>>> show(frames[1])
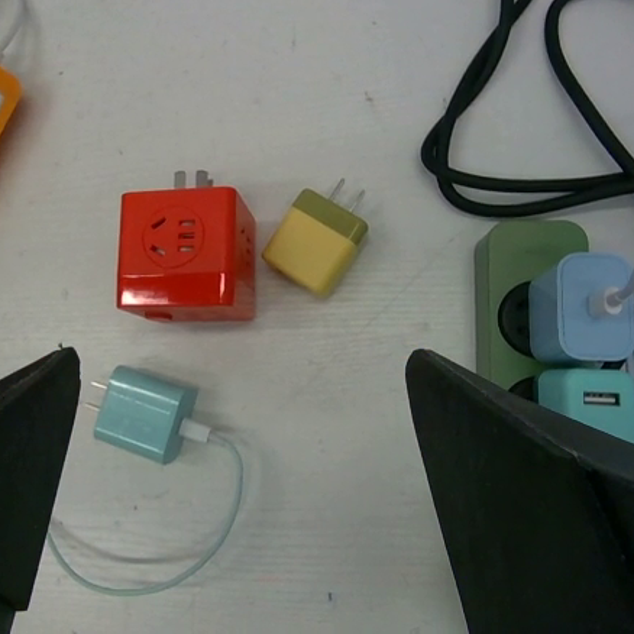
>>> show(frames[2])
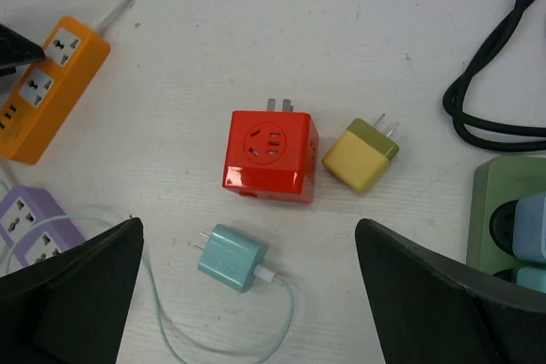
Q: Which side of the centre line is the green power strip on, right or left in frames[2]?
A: Right.
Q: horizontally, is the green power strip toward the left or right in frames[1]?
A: Right.
